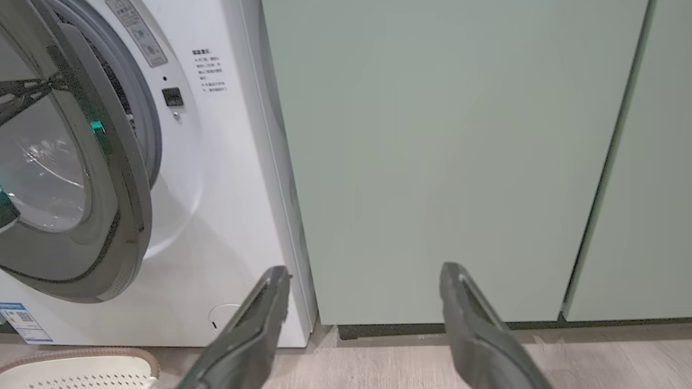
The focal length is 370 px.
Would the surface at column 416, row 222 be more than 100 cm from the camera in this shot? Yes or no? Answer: no
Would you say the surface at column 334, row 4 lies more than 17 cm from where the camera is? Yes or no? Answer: yes
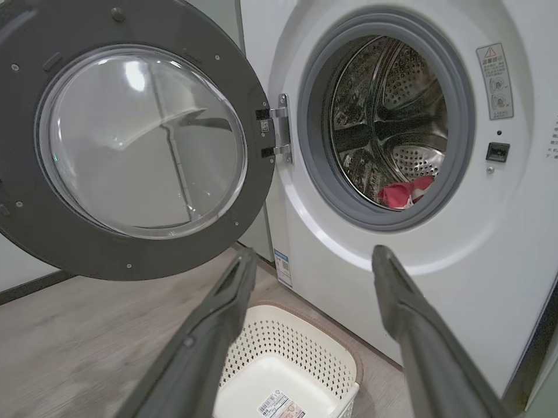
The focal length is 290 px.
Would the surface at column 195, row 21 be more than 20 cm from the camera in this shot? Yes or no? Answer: yes
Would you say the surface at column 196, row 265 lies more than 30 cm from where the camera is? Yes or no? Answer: yes
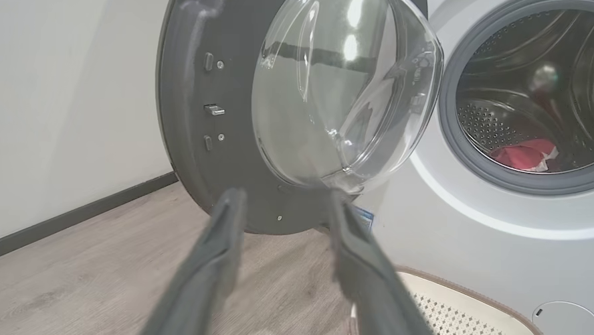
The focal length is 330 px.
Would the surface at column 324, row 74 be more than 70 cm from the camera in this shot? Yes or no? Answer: no
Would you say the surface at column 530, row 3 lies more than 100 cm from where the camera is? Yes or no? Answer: no
